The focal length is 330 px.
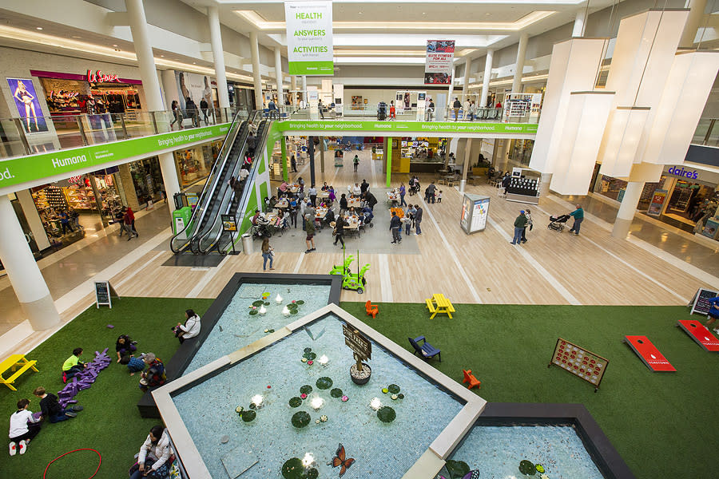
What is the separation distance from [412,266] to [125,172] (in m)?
14.1

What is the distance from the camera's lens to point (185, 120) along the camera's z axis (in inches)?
520

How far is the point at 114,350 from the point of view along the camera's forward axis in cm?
739

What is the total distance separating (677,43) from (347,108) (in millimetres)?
17965

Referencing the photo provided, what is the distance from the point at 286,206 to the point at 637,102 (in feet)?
41.4

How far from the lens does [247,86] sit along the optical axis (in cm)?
3206

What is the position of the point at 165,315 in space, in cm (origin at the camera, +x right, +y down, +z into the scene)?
(-494, 194, 848)

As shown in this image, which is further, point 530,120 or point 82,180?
point 530,120

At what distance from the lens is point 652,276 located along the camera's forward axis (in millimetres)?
10422

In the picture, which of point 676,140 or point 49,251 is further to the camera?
point 49,251

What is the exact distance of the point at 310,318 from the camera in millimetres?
7801

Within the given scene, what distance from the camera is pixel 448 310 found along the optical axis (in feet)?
27.8

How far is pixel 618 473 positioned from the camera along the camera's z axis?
15.3 ft

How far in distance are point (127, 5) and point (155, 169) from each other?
29.6ft

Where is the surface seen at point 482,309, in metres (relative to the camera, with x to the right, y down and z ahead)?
(3.23, 1.84, 8.77)

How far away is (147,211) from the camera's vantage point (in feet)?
54.6

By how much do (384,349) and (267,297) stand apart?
3.72m

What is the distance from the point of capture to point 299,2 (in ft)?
38.2

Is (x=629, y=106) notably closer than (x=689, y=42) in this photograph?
Yes

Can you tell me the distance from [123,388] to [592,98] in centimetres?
865

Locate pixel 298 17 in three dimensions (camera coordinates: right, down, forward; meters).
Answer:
(-2.17, -7.91, 11.84)

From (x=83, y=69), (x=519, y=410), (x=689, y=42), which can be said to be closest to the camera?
(x=519, y=410)

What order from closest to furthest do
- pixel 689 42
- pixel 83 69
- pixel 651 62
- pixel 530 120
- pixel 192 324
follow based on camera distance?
pixel 651 62 → pixel 192 324 → pixel 689 42 → pixel 83 69 → pixel 530 120
